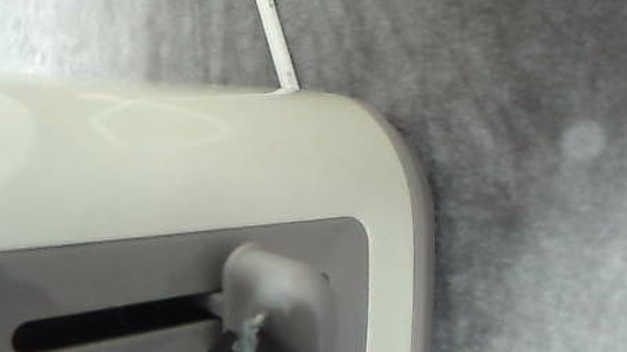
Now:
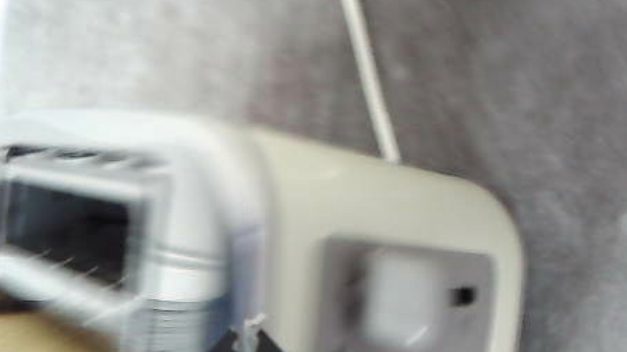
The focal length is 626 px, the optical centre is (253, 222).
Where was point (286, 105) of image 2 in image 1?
[180, 15]
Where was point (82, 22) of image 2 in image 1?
out of view
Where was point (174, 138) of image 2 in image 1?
out of view
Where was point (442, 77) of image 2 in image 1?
out of view
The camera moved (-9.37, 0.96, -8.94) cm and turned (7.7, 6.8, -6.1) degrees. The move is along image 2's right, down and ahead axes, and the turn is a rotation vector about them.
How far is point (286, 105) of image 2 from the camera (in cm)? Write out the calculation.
Same point in image 1: (180, 15)
Lens distortion: small
With the camera's turn undone = (180, 15) rotated by (-7.7, -6.8, 6.1) degrees = (125, 92)
Disparity in x = 125 - 286 = -161 px
Pixels from centre = 125 - 253 = -128 px
Depth = (focal length * move right - pixels from centre * move ahead) / disparity = (626 * (-9.37) - (-128) * (-8.94)) / (-161) = (-5865.62 - 1144.32) / (-161) = -7009.94 / (-161) = 43.5 cm
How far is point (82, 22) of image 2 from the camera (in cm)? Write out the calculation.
Same point in image 1: out of view, so can't triangulate
Estimated depth ~ 69.8 cm
